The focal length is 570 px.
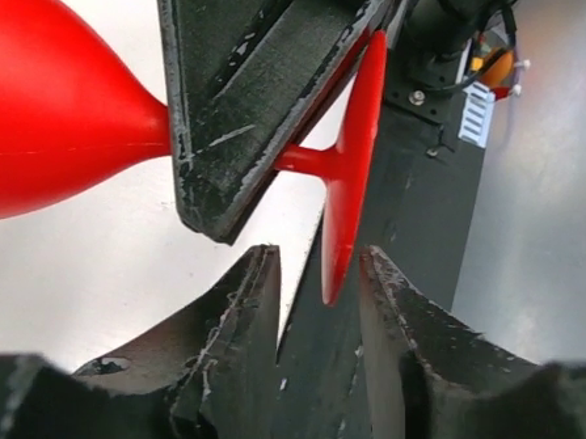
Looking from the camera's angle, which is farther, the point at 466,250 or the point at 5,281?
the point at 466,250

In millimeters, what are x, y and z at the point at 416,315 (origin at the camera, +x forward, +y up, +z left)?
(95, -16, -21)

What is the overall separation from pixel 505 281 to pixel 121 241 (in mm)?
327

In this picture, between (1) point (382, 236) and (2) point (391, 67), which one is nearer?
(1) point (382, 236)

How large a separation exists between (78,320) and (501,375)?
0.384 metres

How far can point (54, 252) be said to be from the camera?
416 millimetres

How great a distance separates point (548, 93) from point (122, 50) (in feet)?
1.401

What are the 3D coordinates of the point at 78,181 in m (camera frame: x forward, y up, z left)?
(0.155, 0.010, 0.057)

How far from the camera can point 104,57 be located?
15.3 cm

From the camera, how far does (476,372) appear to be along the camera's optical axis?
6.9cm

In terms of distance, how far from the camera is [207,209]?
149mm

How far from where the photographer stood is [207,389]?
0.067 meters

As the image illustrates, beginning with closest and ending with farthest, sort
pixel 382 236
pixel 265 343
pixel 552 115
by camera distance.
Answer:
pixel 265 343 → pixel 382 236 → pixel 552 115

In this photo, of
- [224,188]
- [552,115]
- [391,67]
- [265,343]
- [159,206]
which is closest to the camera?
[265,343]

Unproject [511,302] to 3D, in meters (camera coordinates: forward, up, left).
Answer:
(0.497, -0.073, -0.194)

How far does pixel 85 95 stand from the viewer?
14.5 cm

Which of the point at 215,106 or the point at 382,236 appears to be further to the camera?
the point at 382,236

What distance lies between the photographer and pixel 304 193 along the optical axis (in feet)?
1.566

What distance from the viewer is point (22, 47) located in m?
0.139

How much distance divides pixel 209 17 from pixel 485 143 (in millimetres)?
441

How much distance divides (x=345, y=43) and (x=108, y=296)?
0.325m

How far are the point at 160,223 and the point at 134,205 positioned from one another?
2.4cm

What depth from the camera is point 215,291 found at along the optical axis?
109mm
